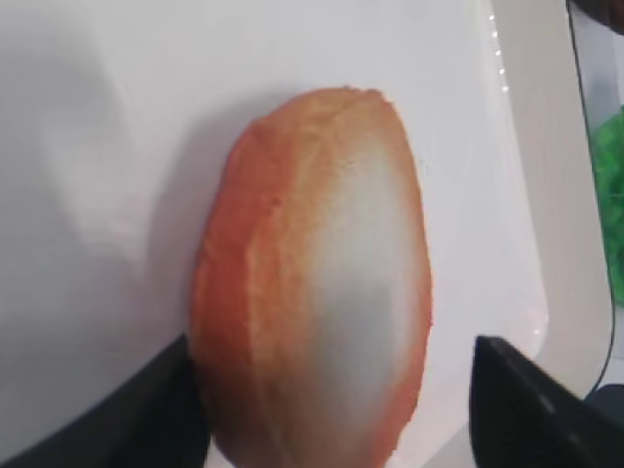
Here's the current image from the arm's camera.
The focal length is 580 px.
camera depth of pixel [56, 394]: 0.133 meters.
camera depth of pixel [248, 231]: 0.106 meters.
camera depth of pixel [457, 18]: 0.201 meters.
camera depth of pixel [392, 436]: 0.133 meters.
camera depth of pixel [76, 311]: 0.134 meters.
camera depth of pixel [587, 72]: 0.243 meters.
